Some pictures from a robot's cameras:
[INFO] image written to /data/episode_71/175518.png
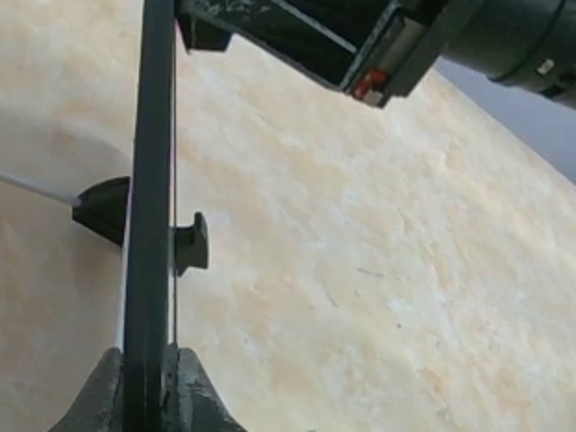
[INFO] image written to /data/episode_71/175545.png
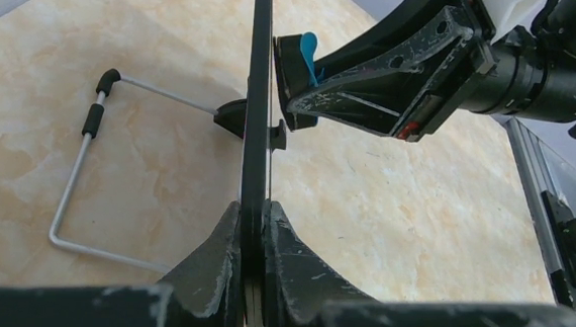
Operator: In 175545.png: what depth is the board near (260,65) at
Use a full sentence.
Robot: The board near (260,65) has a depth from the camera of 13.6 cm.
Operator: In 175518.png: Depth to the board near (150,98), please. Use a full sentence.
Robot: The distance between the lens and the board near (150,98) is 13.5 cm.
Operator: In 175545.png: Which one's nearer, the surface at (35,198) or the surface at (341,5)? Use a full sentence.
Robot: Comparing the surface at (35,198) and the surface at (341,5), the smaller distance from the camera belongs to the surface at (35,198).
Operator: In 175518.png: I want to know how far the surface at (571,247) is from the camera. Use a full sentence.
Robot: The surface at (571,247) is at a depth of 79.2 cm.
